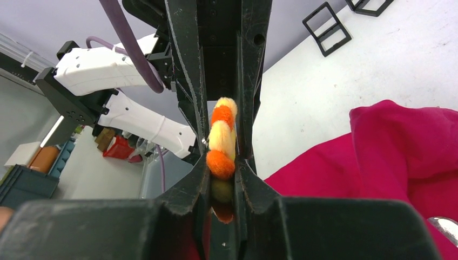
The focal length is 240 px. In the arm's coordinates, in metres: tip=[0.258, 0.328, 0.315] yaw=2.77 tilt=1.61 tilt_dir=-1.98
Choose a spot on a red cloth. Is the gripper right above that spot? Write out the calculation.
Red cloth: at (391, 161)
Where the gripper would land: (383, 254)
Gap right in the image ≈ 0.069 m
Gap up in the image ≈ 0.071 m
Image right, in the arm's axes = (cos(yaw), sin(yaw)) = (cos(2.77), sin(2.77)) = (-0.932, 0.363)
Image up, in the arm's axes = (-sin(yaw), cos(yaw)) = (-0.363, -0.932)
Move = gap right × image right + gap up × image up = 0.069 × (-0.932, 0.363) + 0.071 × (-0.363, -0.932) = (-0.090, -0.041) m
Goal = tip + move = (0.258, 0.328) + (-0.090, -0.041) = (0.168, 0.287) m
Length of the move = √((-0.090)² + (-0.041)²) = 0.099 m
Lined up (within 0.02 m)? 0.099 ≥ 0.02, so no
